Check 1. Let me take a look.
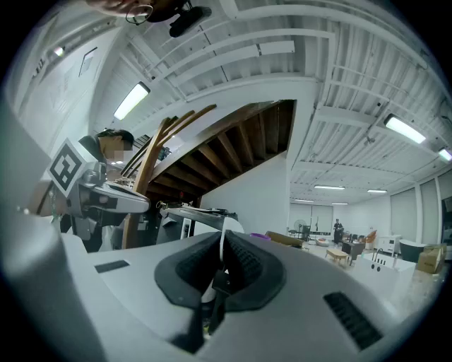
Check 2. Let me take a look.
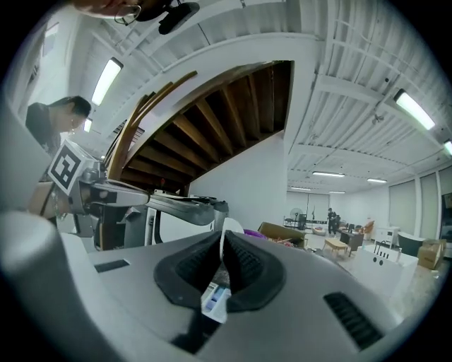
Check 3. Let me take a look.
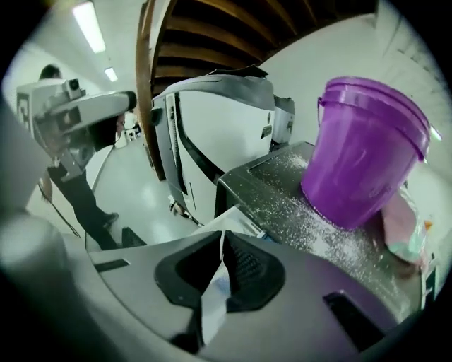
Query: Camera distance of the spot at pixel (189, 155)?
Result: 0.44 m
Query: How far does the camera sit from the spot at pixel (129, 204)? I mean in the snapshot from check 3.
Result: 0.82 m
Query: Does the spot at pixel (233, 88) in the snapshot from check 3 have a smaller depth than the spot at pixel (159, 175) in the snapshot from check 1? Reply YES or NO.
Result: YES
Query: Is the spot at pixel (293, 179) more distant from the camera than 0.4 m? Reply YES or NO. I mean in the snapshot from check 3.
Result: NO
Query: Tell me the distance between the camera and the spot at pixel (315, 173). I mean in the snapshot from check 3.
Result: 0.14 m
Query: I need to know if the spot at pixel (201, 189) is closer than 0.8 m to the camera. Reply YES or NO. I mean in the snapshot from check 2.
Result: NO
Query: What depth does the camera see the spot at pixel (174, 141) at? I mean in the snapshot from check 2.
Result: 1.21 m
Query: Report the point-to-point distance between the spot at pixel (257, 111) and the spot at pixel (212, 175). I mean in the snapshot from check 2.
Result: 1.32 m
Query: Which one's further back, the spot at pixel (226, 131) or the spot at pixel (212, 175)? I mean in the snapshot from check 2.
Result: the spot at pixel (212, 175)
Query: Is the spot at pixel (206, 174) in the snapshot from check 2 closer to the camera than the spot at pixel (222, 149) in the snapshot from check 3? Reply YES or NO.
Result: NO
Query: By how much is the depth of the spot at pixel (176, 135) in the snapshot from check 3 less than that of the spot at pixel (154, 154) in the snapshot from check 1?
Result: 0.91 m
